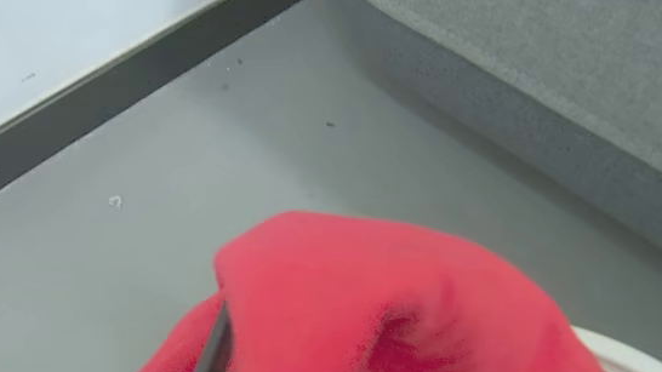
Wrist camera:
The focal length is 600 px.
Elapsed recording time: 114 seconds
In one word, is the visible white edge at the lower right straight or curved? Curved
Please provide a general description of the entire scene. A bright red, soft-looking item fills the lower part of the view above a plain grey surface with a few small specks on it. A dark strip borders a pale area at the upper left, and a raised grey block occupies the upper right. A small portion of a white, curved edge is visible at the lower right.
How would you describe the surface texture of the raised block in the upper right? It has a finely speckled, fabric-like grey texture.
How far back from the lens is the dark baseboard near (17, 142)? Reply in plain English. From the lens, the dark baseboard near (17, 142) is about 40.9 cm away.
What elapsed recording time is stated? The stated elapsed recording time is 114 seconds.
